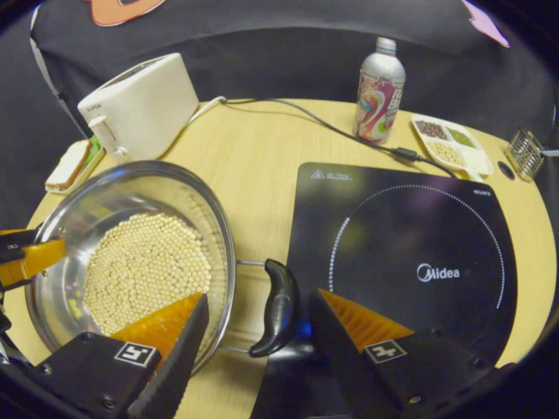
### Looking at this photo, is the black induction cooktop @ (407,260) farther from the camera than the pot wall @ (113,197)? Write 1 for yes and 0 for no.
0

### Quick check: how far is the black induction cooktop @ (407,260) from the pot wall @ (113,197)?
About 0.313 meters

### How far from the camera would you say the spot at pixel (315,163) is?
About 0.252 meters

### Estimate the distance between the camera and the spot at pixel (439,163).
About 0.290 meters

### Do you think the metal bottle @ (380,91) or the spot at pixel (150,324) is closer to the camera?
The spot at pixel (150,324)

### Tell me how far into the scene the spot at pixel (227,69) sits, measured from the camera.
About 0.462 meters

